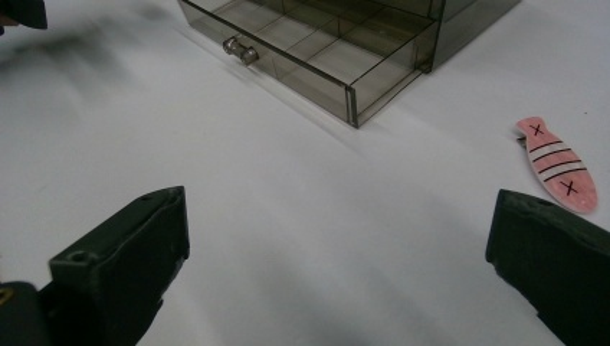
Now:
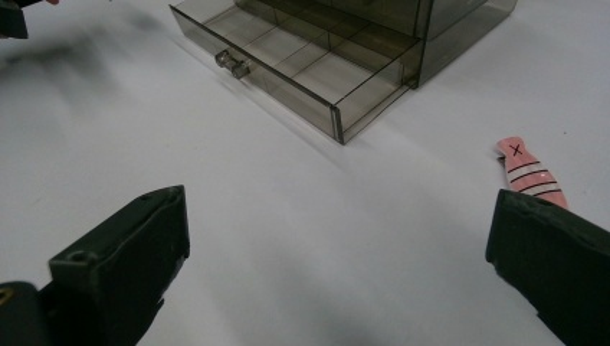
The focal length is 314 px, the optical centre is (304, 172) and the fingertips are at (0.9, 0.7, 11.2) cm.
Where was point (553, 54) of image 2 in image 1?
[567, 37]
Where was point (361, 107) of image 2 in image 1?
[374, 91]
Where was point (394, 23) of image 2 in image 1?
[407, 5]
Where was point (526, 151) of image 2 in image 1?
[547, 131]
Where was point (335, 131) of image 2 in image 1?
[350, 114]
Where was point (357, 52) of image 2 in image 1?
[368, 38]
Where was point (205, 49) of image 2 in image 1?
[211, 39]
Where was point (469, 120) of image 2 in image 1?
[486, 102]
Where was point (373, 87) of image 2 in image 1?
[385, 71]
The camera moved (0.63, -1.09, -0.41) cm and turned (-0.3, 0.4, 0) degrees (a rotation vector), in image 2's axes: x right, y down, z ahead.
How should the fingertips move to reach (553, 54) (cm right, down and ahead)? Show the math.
Match in image 1: (567, 37)
Lens distortion: small
With the camera's turn undone = (567, 37) rotated by (0.3, -0.4, 0) degrees = (564, 36)
Shift in y = 36 - 54 = -18 px
Pixels from centre = 36 - 172 = -136 px
Depth = (focal length · move down - pixels from centre · move ahead) / shift = (314 · (-1.09) - (-136) · (-0.41)) / (-18) = (-342.26 - 55.76) / (-18) = -398.02 / (-18) = 22.1 cm
Right of the camera ≈ 17.7 cm
Down from the camera ≈ -8.4 cm
Offset = (right, down, depth) - fingertips = (17.7, -8.4, 22.1) - (0.9, 0.7, 11.2) = (16.8, -9.1, 10.9) cm
Would the fingertips close on that exact spot? no
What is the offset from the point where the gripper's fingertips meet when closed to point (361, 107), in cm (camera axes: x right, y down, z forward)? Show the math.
Match in image 1: (374, 91)
Lens distortion: small
With the camera's turn undone = (374, 91) rotated by (0.3, -0.4, 0) degrees = (372, 89)
Shift in y = 89 - 107 = -18 px
Pixels from centre = 89 - 172 = -83 px
Depth = (focal length · move down - pixels from centre · move ahead) / shift = (314 · (-1.09) - (-83) · (-0.41)) / (-18) = (-342.26 - 34.03) / (-18) = -376.29 / (-18) = 20.9 cm
Right of the camera = (x - centre x) · depth / focal length = (361 - 304) · 20.9 / 314 = 3.8 cm
Down from the camera = (y - centre y) · depth / focal length = (107 - 172) · 20.9 / 314 = -4.3 cm
Offset = (right, down, depth) - fingertips = (3.8, -4.3, 20.9) - (0.9, 0.7, 11.2) = (2.9, -5.0, 9.7) cm
Would the fingertips close on that exact spot? no
